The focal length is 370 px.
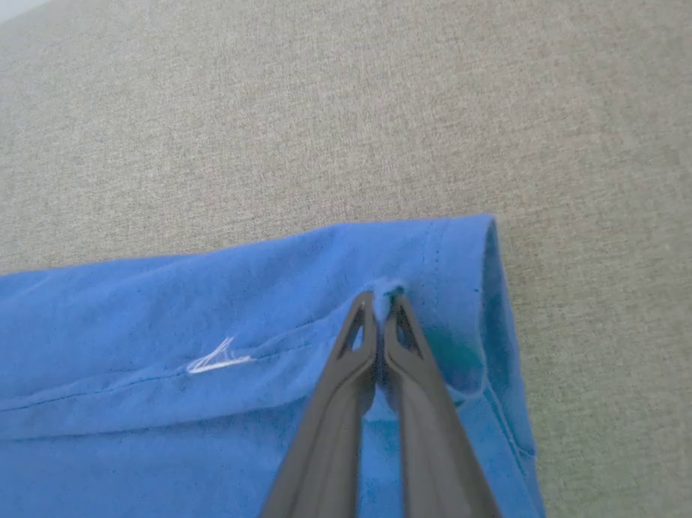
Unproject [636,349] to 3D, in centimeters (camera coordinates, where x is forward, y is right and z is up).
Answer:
(11.3, 9.9, -3.1)

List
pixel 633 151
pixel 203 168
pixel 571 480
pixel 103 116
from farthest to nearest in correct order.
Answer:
1. pixel 103 116
2. pixel 203 168
3. pixel 633 151
4. pixel 571 480

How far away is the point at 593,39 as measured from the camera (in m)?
0.156

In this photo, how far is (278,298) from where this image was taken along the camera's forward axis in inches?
5.18

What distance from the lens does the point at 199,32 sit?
22.3 cm

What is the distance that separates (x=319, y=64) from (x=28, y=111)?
183 mm

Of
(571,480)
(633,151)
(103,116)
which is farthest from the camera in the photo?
(103,116)

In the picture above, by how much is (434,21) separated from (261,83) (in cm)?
8.9

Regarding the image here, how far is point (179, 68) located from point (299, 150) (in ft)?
0.320

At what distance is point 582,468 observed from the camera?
108 millimetres

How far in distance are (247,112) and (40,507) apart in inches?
7.32

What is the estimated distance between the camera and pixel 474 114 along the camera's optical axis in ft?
0.510

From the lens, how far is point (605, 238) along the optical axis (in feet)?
0.414

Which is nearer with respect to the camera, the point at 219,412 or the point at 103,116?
the point at 219,412

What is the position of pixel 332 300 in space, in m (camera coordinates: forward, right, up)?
(0.121, -0.004, -0.014)

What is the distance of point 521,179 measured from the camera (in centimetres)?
14.1

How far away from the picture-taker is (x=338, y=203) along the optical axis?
0.514 feet

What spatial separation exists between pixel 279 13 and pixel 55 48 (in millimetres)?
166

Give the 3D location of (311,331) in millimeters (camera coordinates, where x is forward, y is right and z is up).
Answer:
(121, -11, -24)

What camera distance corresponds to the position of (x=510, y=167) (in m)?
0.144

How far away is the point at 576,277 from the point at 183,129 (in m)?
0.189

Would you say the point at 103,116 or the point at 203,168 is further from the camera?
the point at 103,116
